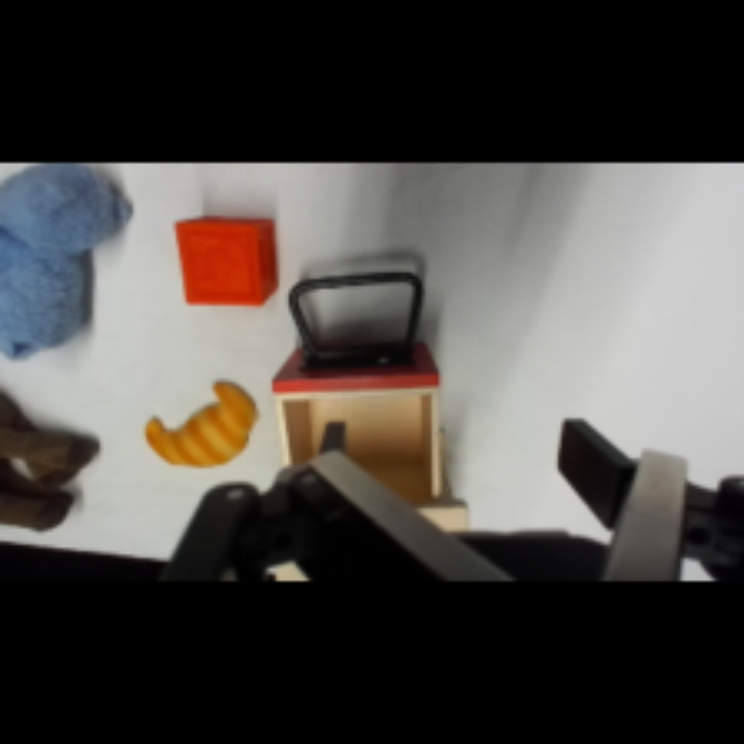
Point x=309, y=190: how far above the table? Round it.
About 0 cm.
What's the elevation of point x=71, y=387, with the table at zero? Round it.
About 0 cm.
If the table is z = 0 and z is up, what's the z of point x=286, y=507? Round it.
About 26 cm.
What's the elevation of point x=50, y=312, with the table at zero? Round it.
About 4 cm.
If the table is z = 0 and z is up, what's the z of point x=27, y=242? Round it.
About 5 cm.
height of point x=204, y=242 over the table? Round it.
About 5 cm.
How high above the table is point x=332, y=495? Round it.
About 26 cm.
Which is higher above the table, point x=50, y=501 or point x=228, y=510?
Point x=228, y=510.
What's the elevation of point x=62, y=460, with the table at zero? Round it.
About 2 cm.
